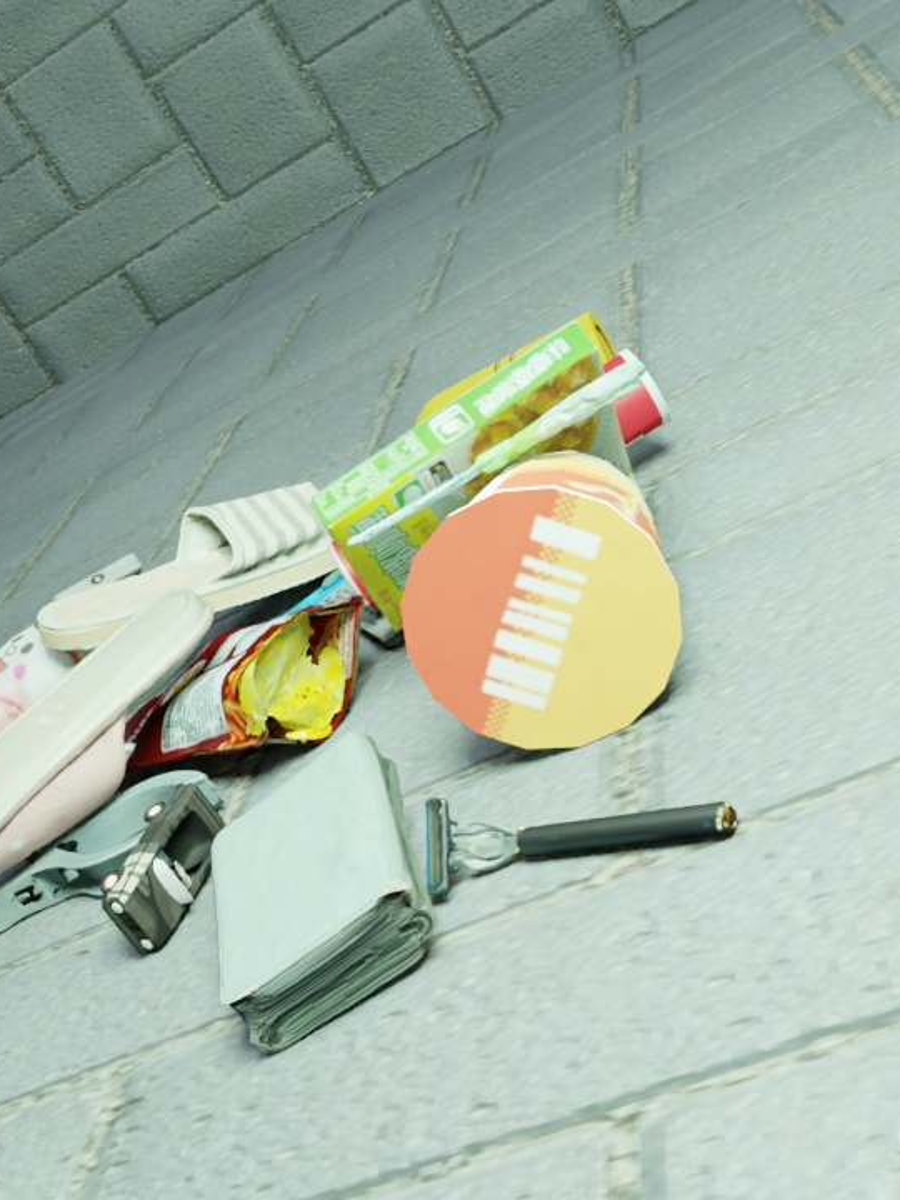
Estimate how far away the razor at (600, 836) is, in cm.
62.4
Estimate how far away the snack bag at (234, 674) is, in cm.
94.4
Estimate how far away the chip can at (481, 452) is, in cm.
92.6
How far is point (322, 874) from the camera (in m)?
0.643
